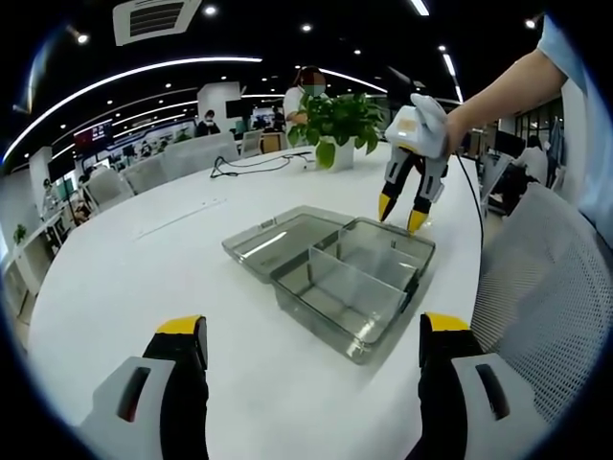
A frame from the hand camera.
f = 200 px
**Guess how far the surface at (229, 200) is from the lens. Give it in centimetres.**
49.8 centimeters

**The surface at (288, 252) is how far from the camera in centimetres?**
24.4 centimeters

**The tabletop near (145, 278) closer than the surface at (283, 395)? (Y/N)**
N

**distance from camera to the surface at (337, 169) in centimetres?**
68.8 centimeters

